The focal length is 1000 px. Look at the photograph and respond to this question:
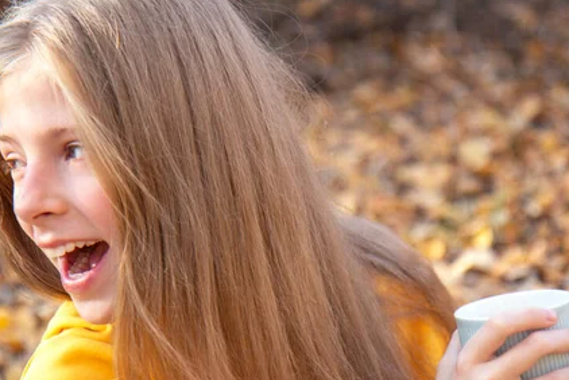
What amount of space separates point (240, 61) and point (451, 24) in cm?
331

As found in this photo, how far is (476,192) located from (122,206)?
6.58 ft

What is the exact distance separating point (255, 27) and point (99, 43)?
36 cm

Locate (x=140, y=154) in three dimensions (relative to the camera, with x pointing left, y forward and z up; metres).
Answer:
(0.16, 1.09, 0.04)

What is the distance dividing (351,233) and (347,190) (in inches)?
63.5

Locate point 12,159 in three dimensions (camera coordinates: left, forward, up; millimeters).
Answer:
(323, 1187, 36)

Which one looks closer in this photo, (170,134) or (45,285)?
(170,134)

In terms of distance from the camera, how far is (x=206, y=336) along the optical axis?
3.64 feet

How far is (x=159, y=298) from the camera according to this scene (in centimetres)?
109

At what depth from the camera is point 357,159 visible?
3.39 meters

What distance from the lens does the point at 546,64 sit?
3.97 m

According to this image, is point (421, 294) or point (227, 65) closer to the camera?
point (227, 65)

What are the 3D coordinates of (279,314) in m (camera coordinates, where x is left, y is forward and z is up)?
(0.01, 1.16, -0.15)

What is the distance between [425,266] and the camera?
1496 millimetres

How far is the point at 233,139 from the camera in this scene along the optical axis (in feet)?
3.71

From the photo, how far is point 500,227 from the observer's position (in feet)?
8.67

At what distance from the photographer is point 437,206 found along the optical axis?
2876mm

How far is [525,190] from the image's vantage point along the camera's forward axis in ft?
9.42

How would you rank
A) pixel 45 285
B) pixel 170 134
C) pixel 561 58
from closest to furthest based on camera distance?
pixel 170 134, pixel 45 285, pixel 561 58

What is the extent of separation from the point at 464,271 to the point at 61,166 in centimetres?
150

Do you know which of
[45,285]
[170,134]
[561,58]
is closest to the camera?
[170,134]

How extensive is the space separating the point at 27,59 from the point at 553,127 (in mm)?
2511

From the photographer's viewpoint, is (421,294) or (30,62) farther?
(421,294)
